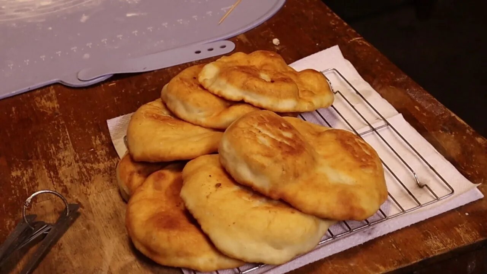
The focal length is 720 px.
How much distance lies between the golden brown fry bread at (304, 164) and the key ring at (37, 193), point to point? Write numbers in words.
twenty-six centimetres
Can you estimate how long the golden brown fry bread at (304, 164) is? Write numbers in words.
fifteen centimetres
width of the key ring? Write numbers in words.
four centimetres
